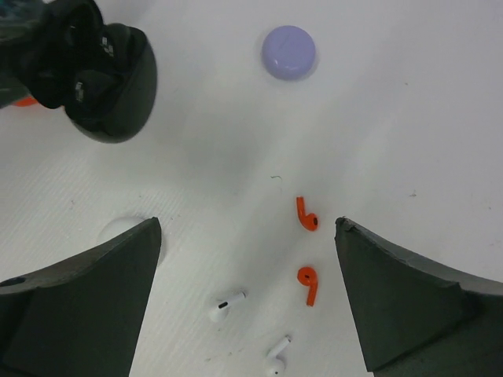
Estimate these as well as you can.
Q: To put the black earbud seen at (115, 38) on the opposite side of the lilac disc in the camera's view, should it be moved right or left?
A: Right.
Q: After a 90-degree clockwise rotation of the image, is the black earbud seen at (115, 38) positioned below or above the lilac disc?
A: Above.
